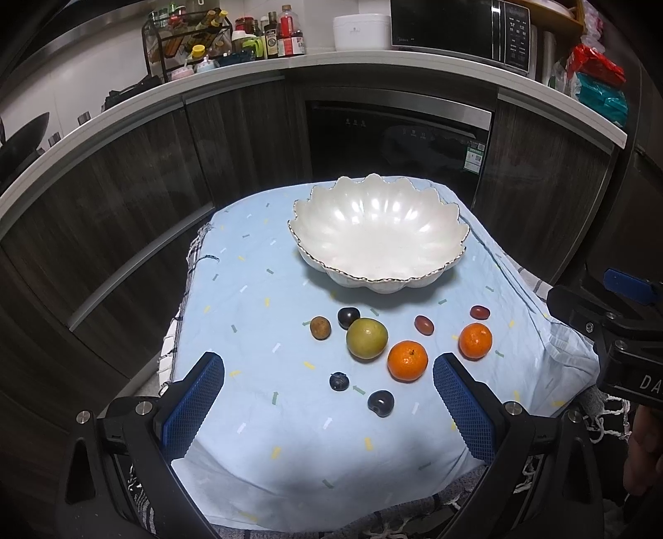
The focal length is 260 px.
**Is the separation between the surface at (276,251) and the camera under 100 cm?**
yes

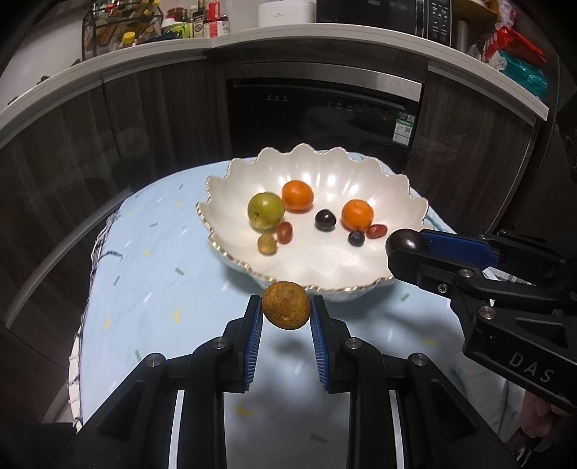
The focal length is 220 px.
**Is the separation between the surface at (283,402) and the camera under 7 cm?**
no

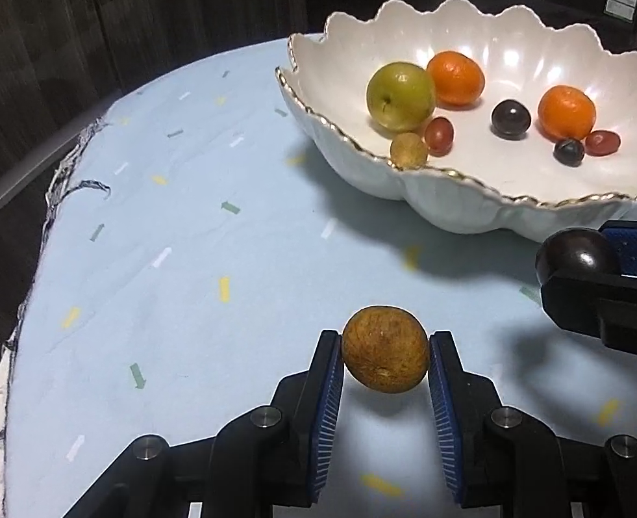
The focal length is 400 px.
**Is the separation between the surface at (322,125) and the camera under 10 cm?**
no

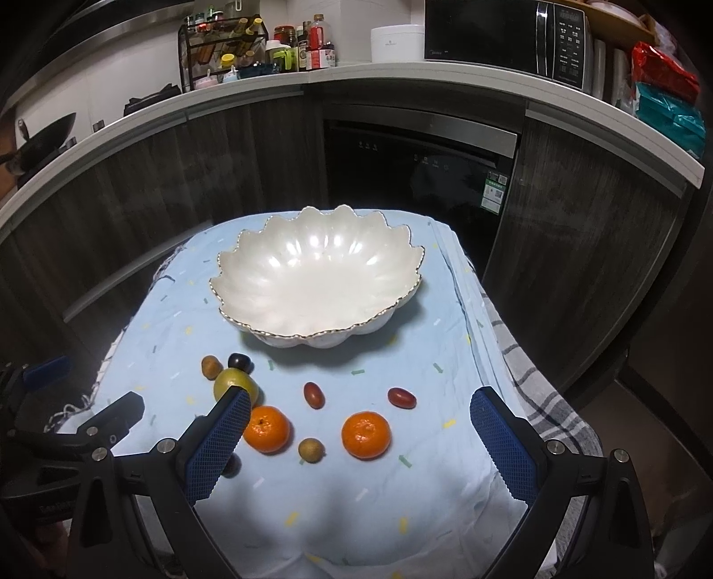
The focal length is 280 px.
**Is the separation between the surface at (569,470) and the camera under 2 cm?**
no

